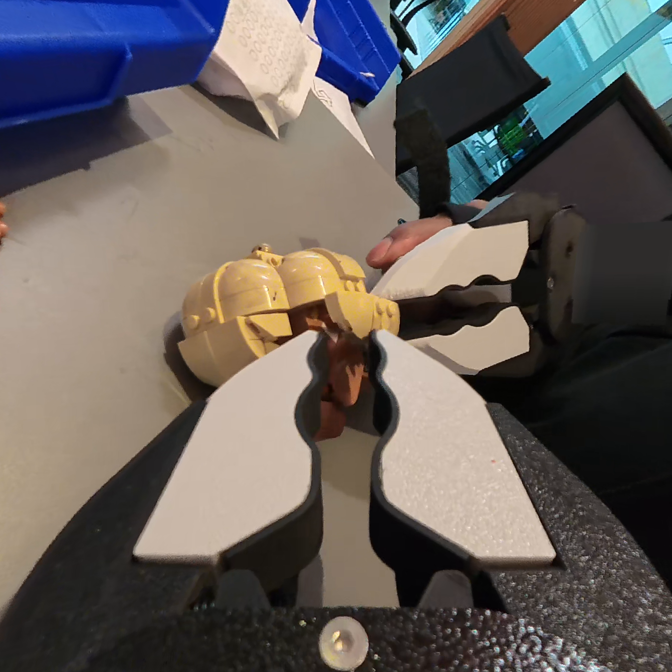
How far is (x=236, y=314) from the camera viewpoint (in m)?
0.137

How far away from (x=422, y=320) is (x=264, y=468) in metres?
0.169

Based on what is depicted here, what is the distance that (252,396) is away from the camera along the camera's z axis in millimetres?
96

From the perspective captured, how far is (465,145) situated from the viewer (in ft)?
15.622

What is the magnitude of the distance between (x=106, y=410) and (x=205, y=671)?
107mm

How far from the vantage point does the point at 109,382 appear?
0.137 meters

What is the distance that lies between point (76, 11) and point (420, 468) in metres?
0.171

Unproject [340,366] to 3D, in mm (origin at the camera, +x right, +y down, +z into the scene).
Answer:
(2, 12, 147)

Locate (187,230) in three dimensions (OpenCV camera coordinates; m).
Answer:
(-0.070, -0.048, 0.198)

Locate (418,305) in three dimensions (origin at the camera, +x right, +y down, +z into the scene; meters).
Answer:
(0.047, -0.016, 0.229)

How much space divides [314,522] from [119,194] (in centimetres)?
16.8

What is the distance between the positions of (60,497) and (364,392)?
153 millimetres

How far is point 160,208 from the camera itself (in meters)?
0.193

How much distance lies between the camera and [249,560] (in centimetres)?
6.2

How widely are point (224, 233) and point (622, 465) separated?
0.269 meters

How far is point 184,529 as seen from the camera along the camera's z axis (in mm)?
64

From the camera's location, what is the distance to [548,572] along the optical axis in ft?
0.187

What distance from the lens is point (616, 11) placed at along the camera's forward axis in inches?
165.47
